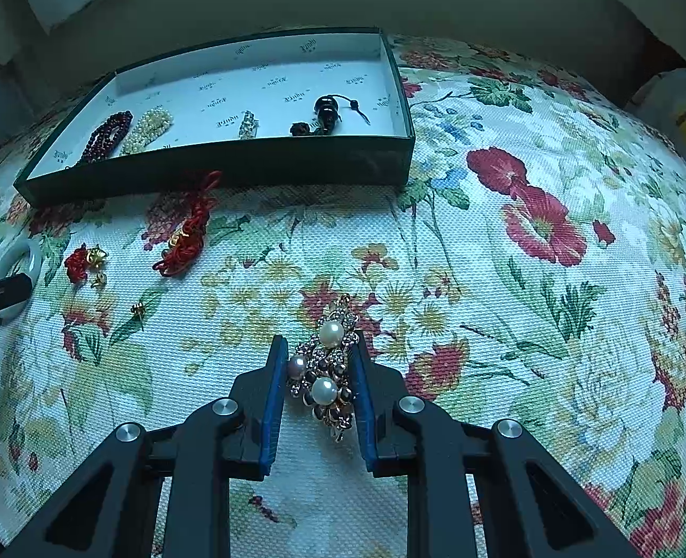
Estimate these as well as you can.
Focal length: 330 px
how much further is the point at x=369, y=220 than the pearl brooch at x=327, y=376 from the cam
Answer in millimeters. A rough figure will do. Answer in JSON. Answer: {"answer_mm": 58}
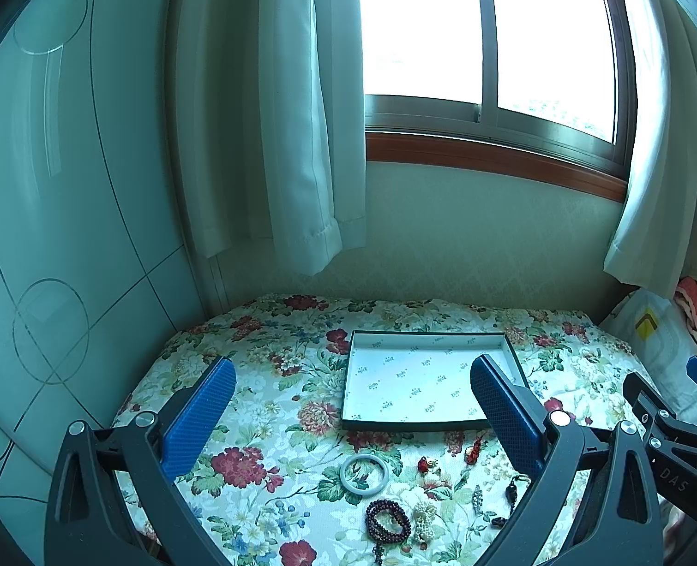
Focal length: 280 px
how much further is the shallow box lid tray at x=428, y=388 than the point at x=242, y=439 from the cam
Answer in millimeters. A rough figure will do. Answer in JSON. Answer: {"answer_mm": 88}
